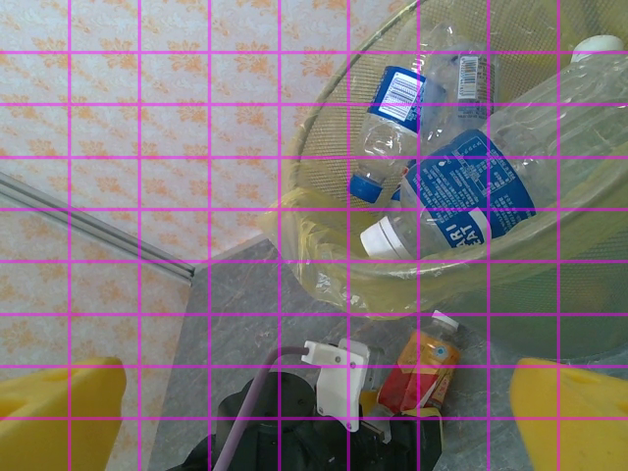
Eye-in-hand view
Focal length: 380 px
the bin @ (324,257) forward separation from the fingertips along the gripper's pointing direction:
147 millimeters
